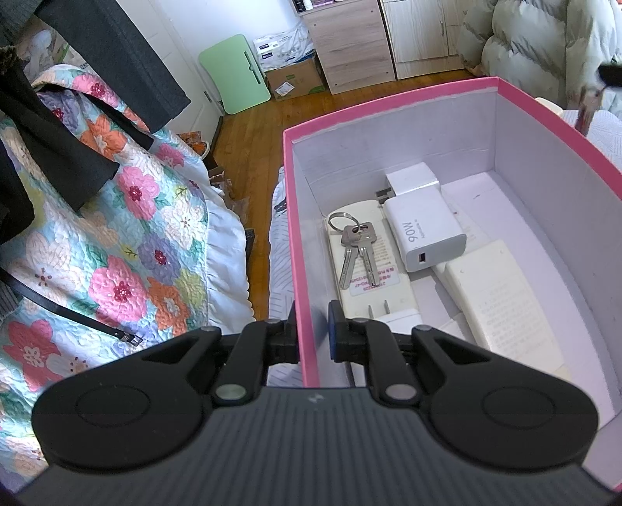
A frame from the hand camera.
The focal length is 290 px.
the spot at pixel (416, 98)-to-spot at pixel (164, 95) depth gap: 369 mm
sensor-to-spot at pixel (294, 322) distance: 107 mm
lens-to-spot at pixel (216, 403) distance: 55 mm
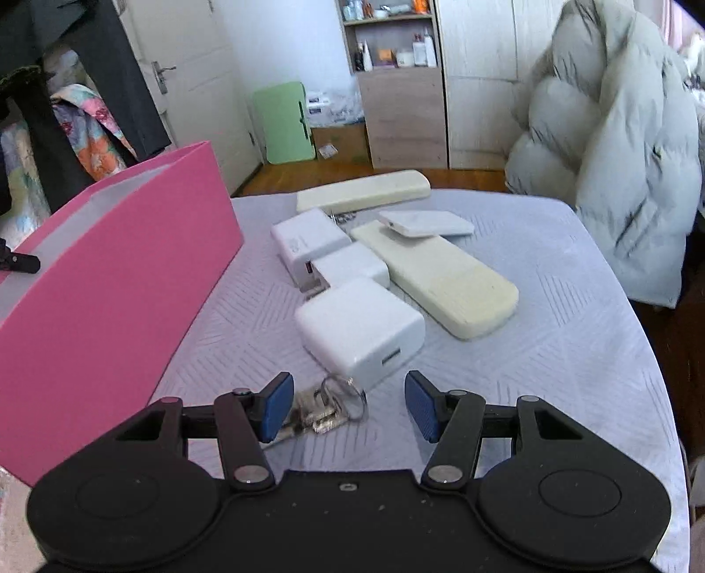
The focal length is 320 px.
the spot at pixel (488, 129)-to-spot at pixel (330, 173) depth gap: 472 mm
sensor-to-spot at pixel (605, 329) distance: 166 mm
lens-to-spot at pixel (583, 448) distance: 56 mm
